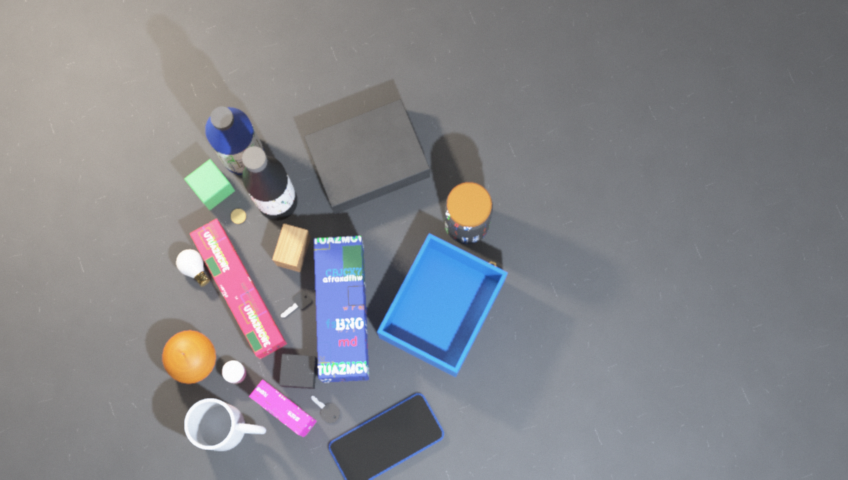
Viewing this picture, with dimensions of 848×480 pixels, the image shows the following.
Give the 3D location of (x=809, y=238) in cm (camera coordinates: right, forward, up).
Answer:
(56.6, 168.7, 0.2)

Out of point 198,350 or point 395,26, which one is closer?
point 198,350

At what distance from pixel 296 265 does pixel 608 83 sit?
545mm

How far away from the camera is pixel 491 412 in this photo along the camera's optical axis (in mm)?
1638

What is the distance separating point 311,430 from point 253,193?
350mm

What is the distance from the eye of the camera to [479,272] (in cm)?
167.7

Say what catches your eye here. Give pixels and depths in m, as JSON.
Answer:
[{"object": "key", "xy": [298, 302], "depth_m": 1.670}, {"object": "block", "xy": [291, 247], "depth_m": 1.643}]

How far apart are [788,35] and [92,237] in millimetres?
1091

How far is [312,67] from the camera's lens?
1748mm

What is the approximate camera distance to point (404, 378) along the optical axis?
1649 mm

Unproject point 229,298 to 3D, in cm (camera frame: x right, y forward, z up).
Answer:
(-27.7, 163.6, -8.3)

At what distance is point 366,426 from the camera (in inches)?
64.06

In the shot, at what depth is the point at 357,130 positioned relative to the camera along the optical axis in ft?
5.50

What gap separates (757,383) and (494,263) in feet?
1.35

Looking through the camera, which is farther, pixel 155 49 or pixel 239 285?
pixel 155 49

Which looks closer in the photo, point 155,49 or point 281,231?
point 281,231

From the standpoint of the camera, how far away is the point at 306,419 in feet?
5.14

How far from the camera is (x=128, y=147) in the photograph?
5.657 ft
